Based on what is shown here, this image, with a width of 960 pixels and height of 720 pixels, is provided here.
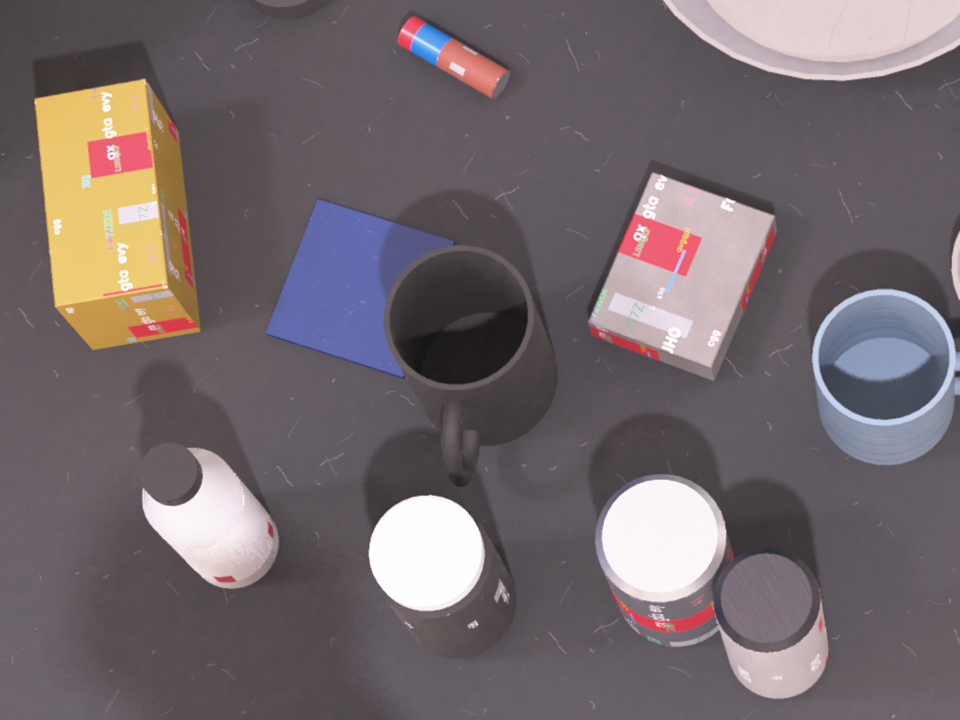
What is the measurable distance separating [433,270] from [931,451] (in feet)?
0.941

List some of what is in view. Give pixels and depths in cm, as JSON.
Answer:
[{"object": "battery", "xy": [453, 57], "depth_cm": 181.3}, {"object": "jar", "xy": [442, 576], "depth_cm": 161.2}]

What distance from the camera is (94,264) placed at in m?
1.736

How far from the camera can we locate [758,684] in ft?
5.478

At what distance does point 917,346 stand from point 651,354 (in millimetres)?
145

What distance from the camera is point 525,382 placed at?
66.74 inches

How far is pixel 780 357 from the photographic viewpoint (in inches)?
69.17

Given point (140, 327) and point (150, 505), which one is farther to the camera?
point (140, 327)

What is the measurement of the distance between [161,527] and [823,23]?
476mm

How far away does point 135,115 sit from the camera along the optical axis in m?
1.757

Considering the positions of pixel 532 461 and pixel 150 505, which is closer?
pixel 150 505

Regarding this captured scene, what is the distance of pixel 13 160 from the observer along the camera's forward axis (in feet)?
6.074

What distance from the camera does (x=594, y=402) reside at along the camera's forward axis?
5.787 feet

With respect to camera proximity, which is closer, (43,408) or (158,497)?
(158,497)

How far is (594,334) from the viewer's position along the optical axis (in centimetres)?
176.9

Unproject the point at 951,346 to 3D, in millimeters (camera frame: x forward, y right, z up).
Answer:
(1662, 244, 7)

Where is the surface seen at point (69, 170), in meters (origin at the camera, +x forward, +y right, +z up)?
(1.753, -0.224, 0.104)

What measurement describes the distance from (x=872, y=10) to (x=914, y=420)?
0.887 ft
